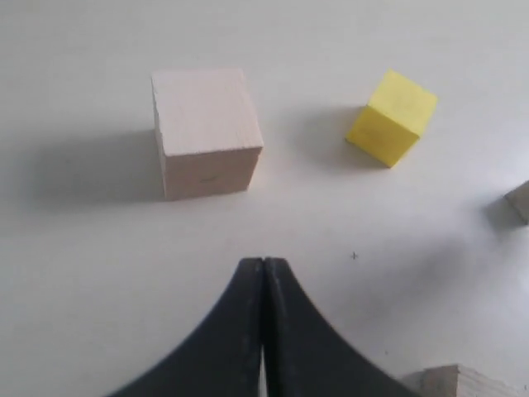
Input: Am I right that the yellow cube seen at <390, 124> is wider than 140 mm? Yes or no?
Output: no
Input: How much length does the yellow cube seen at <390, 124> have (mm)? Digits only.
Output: 84
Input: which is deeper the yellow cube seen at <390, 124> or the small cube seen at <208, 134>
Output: yellow cube
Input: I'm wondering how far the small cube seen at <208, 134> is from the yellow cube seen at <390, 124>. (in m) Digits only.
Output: 0.185
